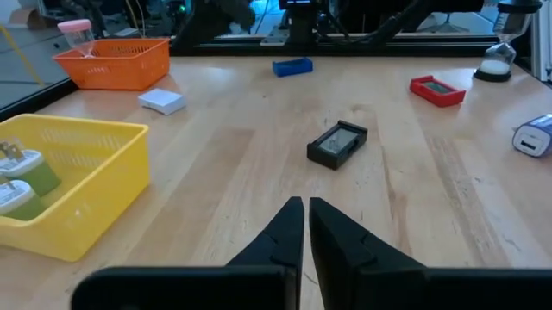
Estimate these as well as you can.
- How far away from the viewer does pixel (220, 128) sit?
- 33.9 cm.
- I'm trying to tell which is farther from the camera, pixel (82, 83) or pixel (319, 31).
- Pixel (319, 31).
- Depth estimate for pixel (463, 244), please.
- 19.0 cm.
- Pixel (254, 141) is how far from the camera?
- 31.1 cm.
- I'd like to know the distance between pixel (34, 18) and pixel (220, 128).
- 626.6 cm.
